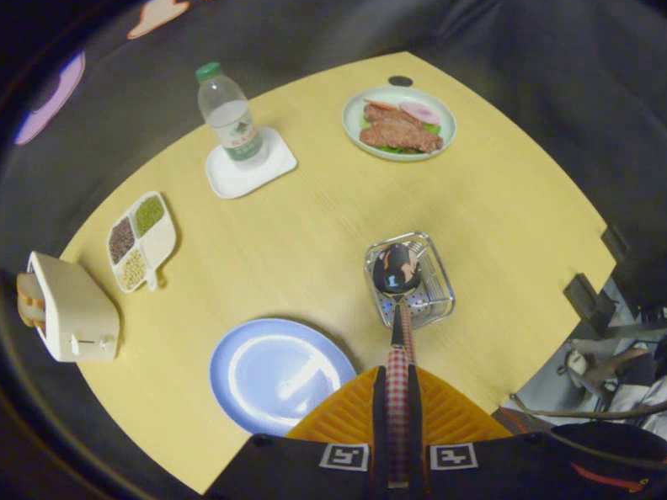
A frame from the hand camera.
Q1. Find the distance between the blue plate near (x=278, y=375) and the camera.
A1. Roughly 331 millimeters

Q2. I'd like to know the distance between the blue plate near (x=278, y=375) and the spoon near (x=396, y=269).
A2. Roughly 256 millimeters

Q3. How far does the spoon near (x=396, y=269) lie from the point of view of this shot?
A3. Roughly 189 millimeters

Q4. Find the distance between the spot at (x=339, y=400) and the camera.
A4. Roughly 101 millimeters

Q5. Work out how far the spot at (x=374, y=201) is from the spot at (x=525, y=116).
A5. Roughly 832 millimeters

